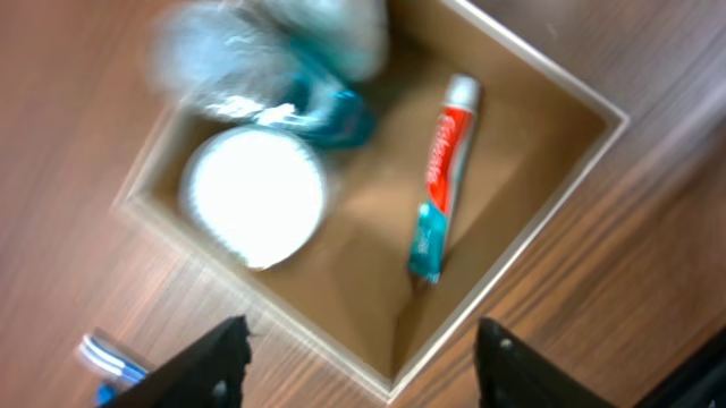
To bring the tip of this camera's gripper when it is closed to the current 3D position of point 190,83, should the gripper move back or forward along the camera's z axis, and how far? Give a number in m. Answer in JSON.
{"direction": "forward", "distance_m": 0.020}

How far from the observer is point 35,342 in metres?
0.36

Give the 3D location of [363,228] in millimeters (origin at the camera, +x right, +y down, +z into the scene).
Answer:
(0, 19, 294)

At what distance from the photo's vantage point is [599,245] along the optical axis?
272mm

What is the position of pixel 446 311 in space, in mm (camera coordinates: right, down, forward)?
(48, 61, 212)

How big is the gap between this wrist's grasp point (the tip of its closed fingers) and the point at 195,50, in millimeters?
97

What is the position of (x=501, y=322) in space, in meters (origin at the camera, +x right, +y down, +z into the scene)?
(0.109, 0.093, 0.290)

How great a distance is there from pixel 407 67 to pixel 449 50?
3.8 cm

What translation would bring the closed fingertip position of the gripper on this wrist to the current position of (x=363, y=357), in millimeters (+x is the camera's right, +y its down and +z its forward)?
(1, 54, 116)

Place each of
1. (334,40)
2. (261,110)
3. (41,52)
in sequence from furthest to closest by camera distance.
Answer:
(41,52) > (334,40) > (261,110)

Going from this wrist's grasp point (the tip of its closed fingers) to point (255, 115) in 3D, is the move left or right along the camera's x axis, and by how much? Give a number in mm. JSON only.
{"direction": "left", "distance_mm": 41}

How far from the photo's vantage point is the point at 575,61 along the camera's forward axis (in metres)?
0.26

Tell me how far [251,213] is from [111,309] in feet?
0.74

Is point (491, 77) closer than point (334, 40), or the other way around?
point (334, 40)

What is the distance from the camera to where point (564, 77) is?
17.0cm

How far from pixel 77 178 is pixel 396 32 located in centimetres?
30.3

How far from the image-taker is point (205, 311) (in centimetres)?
32.5

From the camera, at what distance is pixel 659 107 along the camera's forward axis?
0.834 feet

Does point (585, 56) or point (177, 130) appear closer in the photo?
point (177, 130)

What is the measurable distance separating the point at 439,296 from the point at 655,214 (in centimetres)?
17.1

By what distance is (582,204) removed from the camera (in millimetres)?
270

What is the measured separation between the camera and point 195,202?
224 millimetres

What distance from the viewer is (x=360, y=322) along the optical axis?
257mm

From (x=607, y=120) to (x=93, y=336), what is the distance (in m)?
0.44

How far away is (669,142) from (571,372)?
0.19 m

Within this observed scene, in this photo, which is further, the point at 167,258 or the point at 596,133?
the point at 167,258

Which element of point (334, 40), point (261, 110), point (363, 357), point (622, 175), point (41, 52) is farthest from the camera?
point (41, 52)
